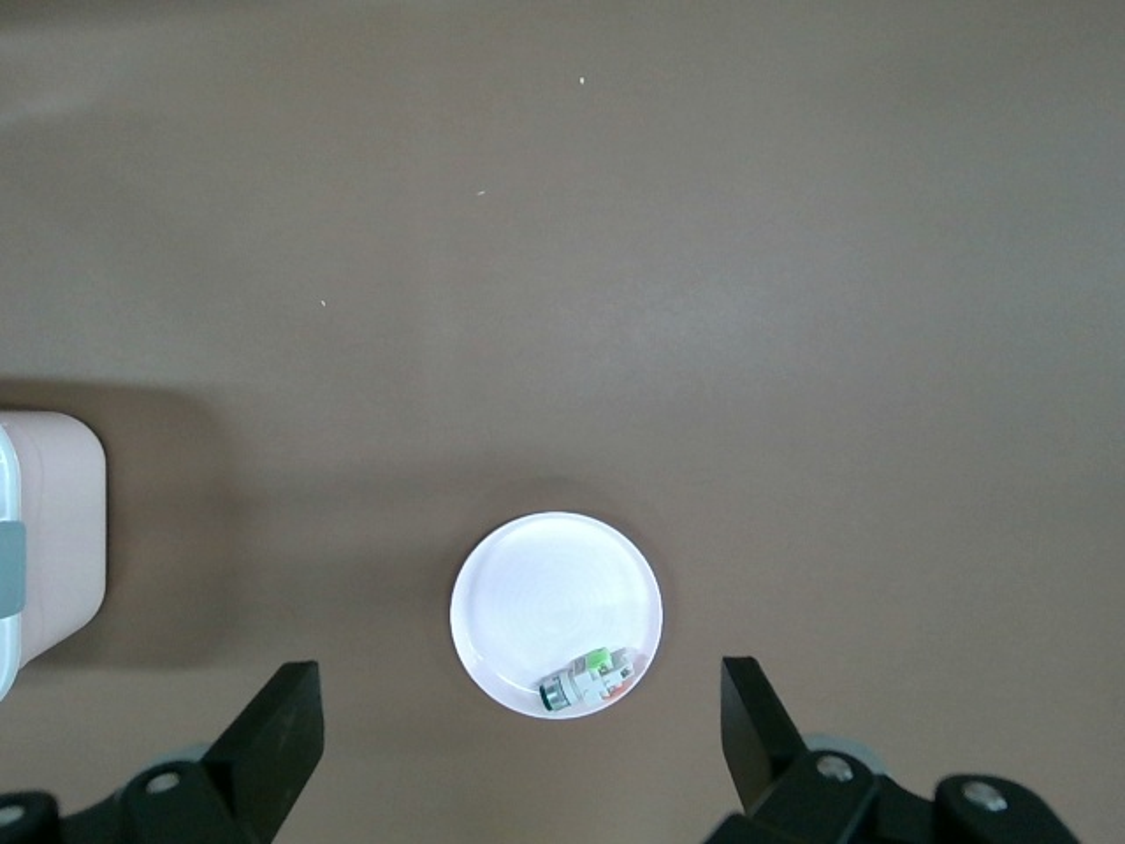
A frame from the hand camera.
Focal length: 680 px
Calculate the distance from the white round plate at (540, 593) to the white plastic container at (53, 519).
Approximately 38.5 centimetres
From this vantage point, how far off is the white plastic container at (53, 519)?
Approximately 51.0 centimetres
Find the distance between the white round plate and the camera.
Approximately 60.4 centimetres
